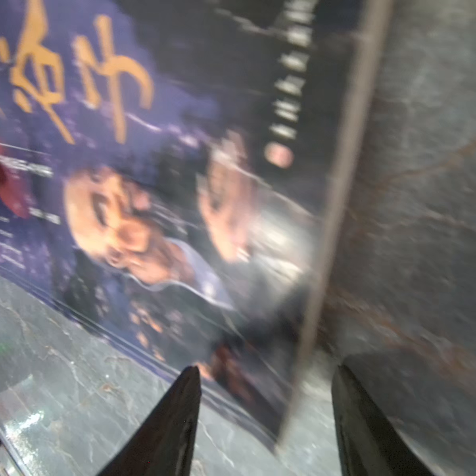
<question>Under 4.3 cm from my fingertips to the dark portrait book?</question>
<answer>no</answer>
